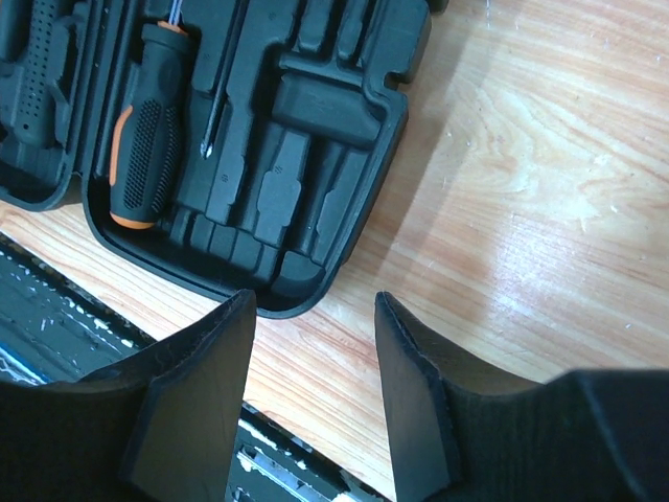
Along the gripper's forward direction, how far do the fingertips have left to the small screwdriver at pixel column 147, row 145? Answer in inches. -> I'd say 3.1 inches.
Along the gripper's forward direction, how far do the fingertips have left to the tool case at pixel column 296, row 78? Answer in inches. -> I'd say 3.8 inches.
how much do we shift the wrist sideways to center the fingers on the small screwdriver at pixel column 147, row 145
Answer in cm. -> Around 8.0 centimeters to the left.
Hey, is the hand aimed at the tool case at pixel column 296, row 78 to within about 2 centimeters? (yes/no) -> no
